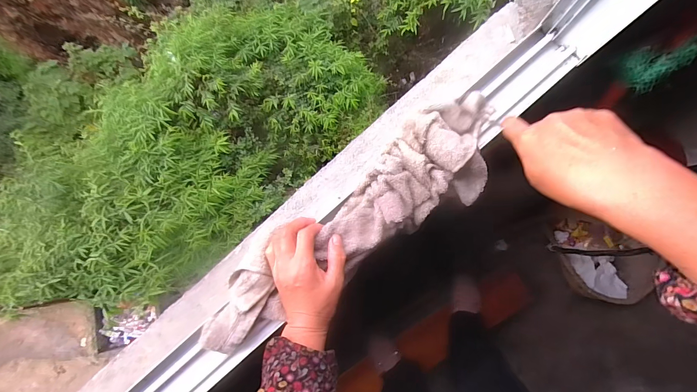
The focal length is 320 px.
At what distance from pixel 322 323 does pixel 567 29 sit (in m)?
0.484

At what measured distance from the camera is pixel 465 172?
16.19 inches

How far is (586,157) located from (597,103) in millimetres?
375

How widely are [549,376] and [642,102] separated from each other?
1.063 m

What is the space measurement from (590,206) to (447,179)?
17.2 centimetres

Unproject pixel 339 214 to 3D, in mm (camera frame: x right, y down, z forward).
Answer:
(-12, 24, 425)

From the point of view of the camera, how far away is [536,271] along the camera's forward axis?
135.8cm

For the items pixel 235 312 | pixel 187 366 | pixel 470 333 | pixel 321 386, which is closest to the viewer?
pixel 321 386

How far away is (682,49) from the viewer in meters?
0.392

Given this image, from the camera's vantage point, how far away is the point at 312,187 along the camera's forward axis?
1.532 ft

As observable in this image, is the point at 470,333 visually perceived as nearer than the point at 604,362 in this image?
Yes

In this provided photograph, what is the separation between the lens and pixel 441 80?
46.7 centimetres

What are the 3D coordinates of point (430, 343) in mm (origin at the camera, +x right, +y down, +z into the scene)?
(296, 532, 1158)

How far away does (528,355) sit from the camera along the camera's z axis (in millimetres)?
1304

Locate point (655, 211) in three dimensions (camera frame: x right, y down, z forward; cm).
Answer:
(20.2, 1.0, 21.2)

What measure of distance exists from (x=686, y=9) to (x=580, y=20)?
0.308ft

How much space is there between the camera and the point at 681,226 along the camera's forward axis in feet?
0.668

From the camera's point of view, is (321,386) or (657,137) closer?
(321,386)

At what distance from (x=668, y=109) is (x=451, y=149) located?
1.114 meters

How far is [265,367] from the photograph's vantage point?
368 millimetres

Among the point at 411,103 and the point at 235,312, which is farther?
the point at 411,103

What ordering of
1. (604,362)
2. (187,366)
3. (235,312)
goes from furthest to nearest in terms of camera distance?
(604,362)
(187,366)
(235,312)

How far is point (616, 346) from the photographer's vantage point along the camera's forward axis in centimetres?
126.1
